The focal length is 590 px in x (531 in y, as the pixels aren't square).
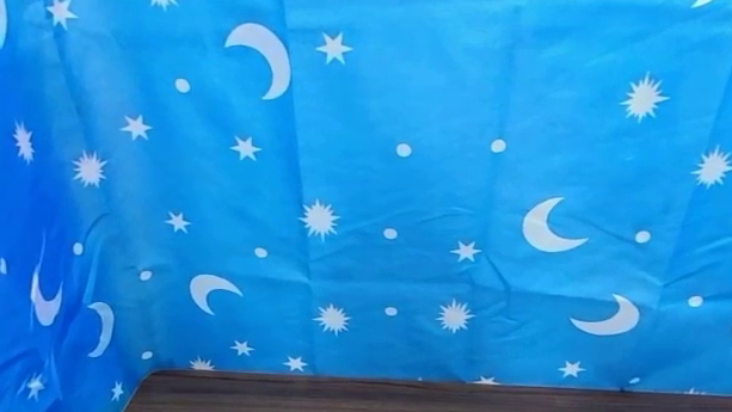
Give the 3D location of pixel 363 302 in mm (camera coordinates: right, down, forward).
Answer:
(-4, 129, 689)

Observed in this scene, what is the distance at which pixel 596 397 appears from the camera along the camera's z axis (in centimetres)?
70.1

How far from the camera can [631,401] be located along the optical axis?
2.258 ft

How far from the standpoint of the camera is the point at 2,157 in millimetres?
471

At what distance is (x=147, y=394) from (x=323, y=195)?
0.402m

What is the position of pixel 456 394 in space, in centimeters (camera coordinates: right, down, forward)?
(11.4, 26.4, 71.5)

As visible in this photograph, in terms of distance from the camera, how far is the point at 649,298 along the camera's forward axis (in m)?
0.619

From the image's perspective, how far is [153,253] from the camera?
0.691 m

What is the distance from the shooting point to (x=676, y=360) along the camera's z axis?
0.665 meters

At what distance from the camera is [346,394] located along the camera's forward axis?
0.729m

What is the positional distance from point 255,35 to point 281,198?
17.8cm

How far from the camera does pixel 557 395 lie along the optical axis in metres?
0.714

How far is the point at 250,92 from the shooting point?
581 millimetres

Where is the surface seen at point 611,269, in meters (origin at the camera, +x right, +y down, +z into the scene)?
(0.257, 0.074, 0.612)

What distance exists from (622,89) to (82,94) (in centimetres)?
49.7
